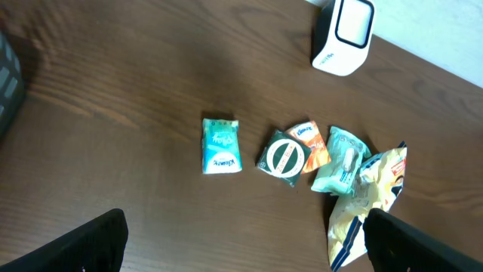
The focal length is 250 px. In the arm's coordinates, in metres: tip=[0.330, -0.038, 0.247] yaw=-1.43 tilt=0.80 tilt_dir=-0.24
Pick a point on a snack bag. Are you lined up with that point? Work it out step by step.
Snack bag: at (304, 131)
Going straight down, the gripper lands at: (171, 209)
Gap right in the picture ≈ 0.189 m
Gap up in the picture ≈ 0.120 m
Picture right, in the arm's axes = (cos(yaw), sin(yaw)) = (cos(-1.43), sin(-1.43)) = (0.140, -0.990)
Picture up, in the arm's axes = (-sin(yaw), cos(yaw)) = (0.990, 0.140)
Move = gap right × picture right + gap up × picture up = 0.189 × (0.140, -0.990) + 0.120 × (0.990, 0.140) = (0.145, -0.170) m
Target = tip + move = (0.330, -0.038) + (0.145, -0.170) = (0.475, -0.208) m
Length of the move = √(0.145² + (-0.170)²) = 0.223 m
Lined up (within 0.02 m)? 0.223 ≥ 0.02, so no
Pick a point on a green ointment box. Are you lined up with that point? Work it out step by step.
Green ointment box: at (284, 158)
Going straight down, the gripper lands at: (171, 209)
Gap right in the picture ≈ 0.147 m
Gap up in the picture ≈ 0.073 m
Picture right, in the arm's axes = (cos(yaw), sin(yaw)) = (cos(-1.43), sin(-1.43)) = (0.140, -0.990)
Picture up, in the arm's axes = (-sin(yaw), cos(yaw)) = (0.990, 0.140)
Move = gap right × picture right + gap up × picture up = 0.147 × (0.140, -0.990) + 0.073 × (0.990, 0.140) = (0.093, -0.135) m
Target = tip + move = (0.330, -0.038) + (0.093, -0.135) = (0.423, -0.173) m
Length of the move = √(0.093² + (-0.135)²) = 0.164 m
Lined up (within 0.02 m)? 0.164 ≥ 0.02, so no
